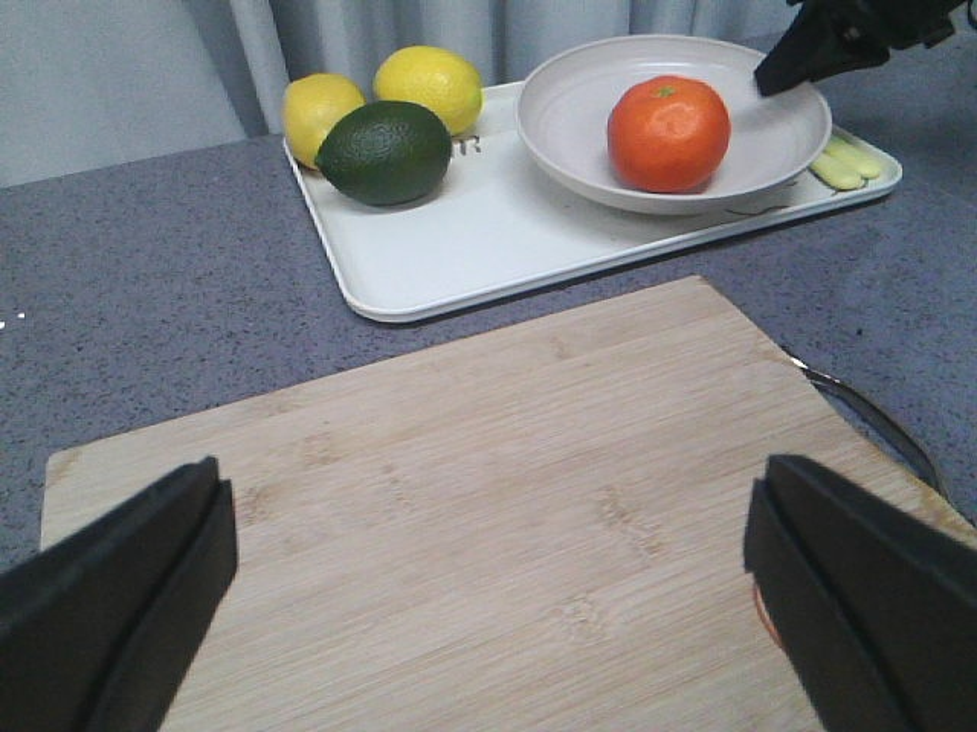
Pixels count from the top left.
Do you know how wide the orange at x=669, y=128 is, in inches? A rough figure will do. Spell it out. Three inches
From the camera, how far is the tray at x=499, y=232, in inches? A rough figure will do. Spell it out. Nineteen inches
i need the depth for the orange at x=669, y=128
I need it in inches. A rough figure will do. Spell it out. Seventeen inches
